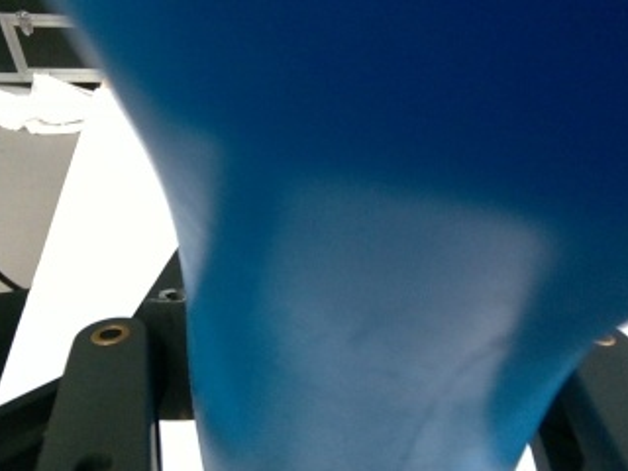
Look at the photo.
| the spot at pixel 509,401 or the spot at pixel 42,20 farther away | the spot at pixel 42,20 |
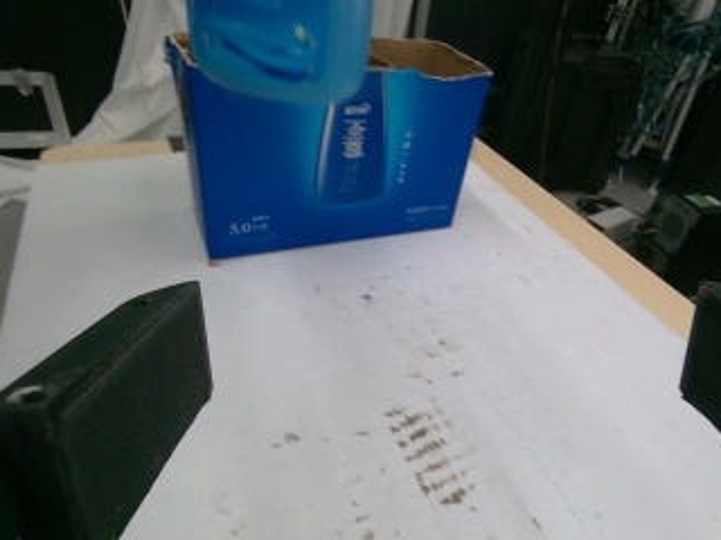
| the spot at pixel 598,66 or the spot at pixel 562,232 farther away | the spot at pixel 598,66 |
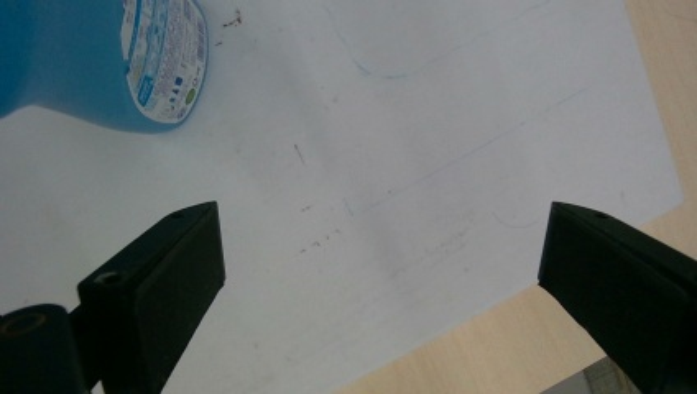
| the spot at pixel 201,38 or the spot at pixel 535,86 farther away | the spot at pixel 535,86 |
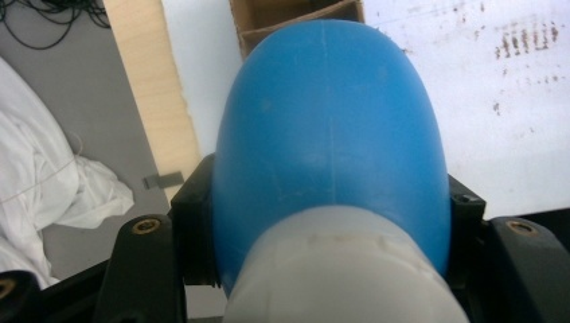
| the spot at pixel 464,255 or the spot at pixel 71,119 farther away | the spot at pixel 71,119 |
